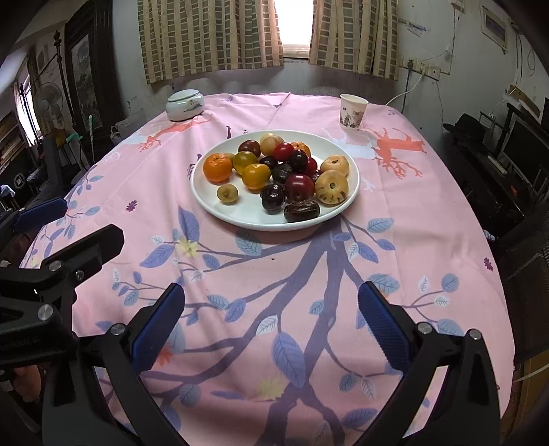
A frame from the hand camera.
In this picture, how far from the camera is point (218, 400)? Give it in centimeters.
Looks like 11.8 cm.

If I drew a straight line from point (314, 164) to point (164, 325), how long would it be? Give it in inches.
I get 11.5 in.

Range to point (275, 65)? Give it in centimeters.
I'd estimate 91.9 cm.

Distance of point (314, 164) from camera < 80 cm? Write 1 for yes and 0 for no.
1

